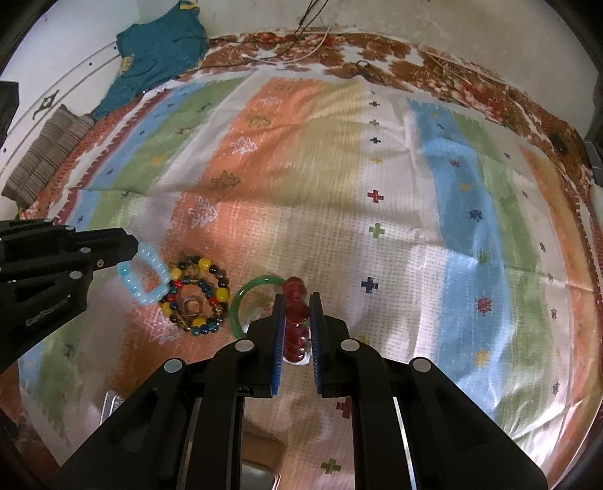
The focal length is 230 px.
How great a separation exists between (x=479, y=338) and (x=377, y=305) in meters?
0.128

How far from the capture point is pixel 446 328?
0.188m

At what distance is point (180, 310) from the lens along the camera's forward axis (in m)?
0.205

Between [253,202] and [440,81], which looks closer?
[253,202]

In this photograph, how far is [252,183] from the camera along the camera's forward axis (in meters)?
0.280

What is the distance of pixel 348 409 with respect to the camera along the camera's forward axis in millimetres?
157

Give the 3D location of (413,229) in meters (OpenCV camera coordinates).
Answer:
(0.121, -0.018, 0.228)

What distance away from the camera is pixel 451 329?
0.614 feet

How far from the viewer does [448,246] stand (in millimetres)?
223

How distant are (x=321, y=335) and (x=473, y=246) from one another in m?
0.243

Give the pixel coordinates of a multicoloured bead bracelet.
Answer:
(196,297)

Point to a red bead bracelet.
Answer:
(296, 320)

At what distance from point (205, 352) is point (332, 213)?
18.6cm

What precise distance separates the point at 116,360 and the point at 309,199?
285mm

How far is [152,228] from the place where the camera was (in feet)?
0.812

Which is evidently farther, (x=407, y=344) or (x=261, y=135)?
(x=261, y=135)

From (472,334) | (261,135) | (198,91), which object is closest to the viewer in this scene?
(472,334)

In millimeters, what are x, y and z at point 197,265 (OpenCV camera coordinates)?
(-111, 20, 231)

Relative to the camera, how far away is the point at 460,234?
0.231 m
